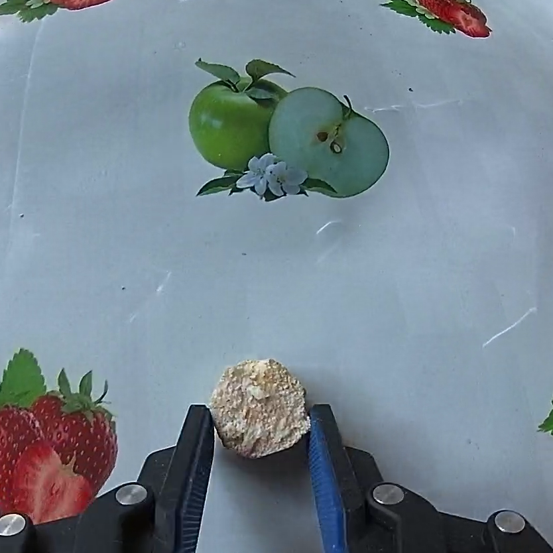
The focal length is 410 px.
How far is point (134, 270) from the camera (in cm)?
15.0
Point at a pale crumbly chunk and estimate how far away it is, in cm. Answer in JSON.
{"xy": [258, 402], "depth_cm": 11.6}
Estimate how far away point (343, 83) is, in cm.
18.2
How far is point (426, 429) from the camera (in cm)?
13.3
